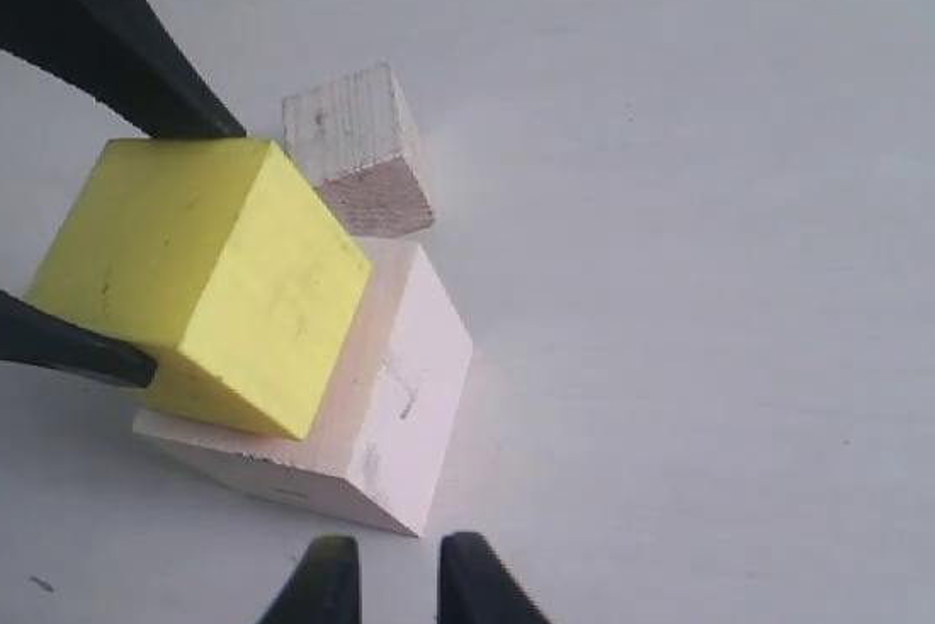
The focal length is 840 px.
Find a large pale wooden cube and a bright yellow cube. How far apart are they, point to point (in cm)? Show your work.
Large pale wooden cube: at (366, 468), depth ≈ 25.7 cm
Bright yellow cube: at (199, 252), depth ≈ 20.4 cm
Gap in the image plane ≈ 7.1 cm
Depth gap = 25.7 − 20.4 = 5.3 cm
Distance = √(gap in the image plane² + depth gap²) = √(7.1² + 5.3²) = 8.9 cm
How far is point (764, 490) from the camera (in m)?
0.28
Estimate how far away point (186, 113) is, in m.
0.21
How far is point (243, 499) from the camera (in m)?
0.35
